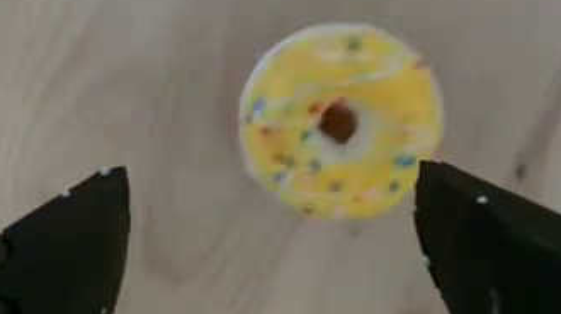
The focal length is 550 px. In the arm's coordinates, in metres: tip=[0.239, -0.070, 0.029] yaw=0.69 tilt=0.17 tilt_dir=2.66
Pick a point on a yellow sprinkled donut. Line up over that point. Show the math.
Yellow sprinkled donut: at (342, 100)
Spot straight below the gripper: (266, 139)
Offset right in the picture ≈ 0.017 m
Offset up in the picture ≈ 0.010 m
Picture right, in the arm's axes = (cos(yaw), sin(yaw)) = (cos(0.69), sin(0.69)) = (0.771, 0.637)
Picture up, in the arm's axes = (-sin(yaw), cos(yaw)) = (-0.637, 0.771)
Move = offset right × picture right + offset up × picture up = 0.017 × (0.771, 0.637) + 0.010 × (-0.637, 0.771) = (0.007, 0.019) m
Target = tip + move = (0.239, -0.070) + (0.007, 0.019) = (0.246, -0.051) m
Length of the move = √(0.007² + 0.019²) = 0.02025 m
Already lined up (within 0.02 m)? 0.02025 ≥ 0.02, so no
